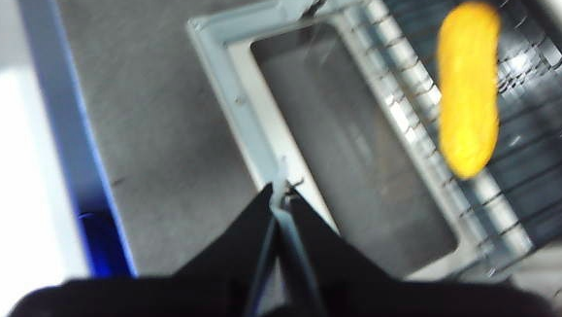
Depth reading at the corn? [centimetres] 30.3 centimeters
Along whichever side is longest, how long is the corn? [centimetres] 13.1 centimeters
